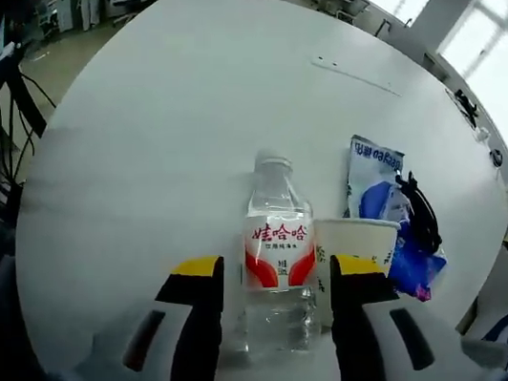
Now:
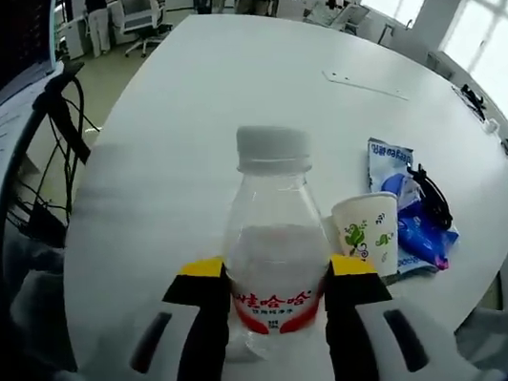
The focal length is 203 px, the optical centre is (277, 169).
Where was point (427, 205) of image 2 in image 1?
[415, 225]
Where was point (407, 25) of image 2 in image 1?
[406, 23]
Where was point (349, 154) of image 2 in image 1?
[328, 153]
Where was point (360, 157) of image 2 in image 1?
[341, 156]
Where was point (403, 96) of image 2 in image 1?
[396, 92]
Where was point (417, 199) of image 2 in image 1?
[405, 218]
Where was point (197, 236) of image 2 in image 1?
[133, 244]
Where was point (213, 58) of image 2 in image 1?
[187, 33]
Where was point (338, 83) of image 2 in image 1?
[326, 69]
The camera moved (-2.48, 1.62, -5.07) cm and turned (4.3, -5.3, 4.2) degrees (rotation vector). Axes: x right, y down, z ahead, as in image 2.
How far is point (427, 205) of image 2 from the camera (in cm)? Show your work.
Match in image 1: (415, 225)
Lens distortion: too large to triangulate
Depth ~ 23.2 cm
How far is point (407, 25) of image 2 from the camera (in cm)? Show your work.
Match in image 1: (406, 23)
Lens distortion: too large to triangulate
Depth ~ 217.0 cm
